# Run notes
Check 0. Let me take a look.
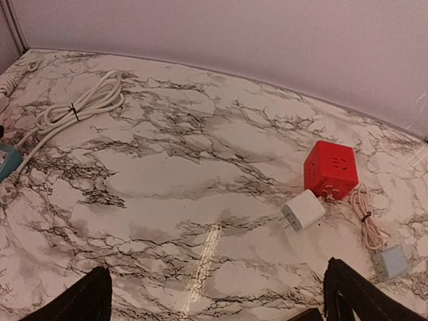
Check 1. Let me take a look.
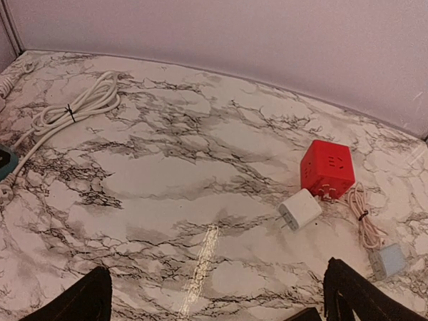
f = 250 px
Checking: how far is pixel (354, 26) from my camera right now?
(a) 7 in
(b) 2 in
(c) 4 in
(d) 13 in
d
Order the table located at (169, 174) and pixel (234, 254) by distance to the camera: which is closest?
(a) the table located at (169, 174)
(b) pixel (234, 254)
b
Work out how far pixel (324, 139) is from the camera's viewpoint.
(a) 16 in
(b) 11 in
a
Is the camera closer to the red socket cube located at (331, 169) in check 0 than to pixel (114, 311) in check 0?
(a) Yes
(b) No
b
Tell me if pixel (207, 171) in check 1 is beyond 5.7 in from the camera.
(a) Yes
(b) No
a
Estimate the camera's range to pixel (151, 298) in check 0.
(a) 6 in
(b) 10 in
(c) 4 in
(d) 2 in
b
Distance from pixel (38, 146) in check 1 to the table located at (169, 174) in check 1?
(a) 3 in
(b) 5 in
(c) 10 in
c
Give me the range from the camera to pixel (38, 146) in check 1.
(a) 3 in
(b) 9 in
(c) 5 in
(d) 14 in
d
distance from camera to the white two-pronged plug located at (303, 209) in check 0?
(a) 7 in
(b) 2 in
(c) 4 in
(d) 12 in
d
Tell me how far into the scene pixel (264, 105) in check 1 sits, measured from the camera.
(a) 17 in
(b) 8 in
a
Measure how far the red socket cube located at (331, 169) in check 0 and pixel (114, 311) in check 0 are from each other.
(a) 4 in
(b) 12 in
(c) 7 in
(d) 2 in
b
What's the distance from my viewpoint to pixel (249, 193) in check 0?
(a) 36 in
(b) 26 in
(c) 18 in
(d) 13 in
d
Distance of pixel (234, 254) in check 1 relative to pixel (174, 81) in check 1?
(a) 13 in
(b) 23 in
a
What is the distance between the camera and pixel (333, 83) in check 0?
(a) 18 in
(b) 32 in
a
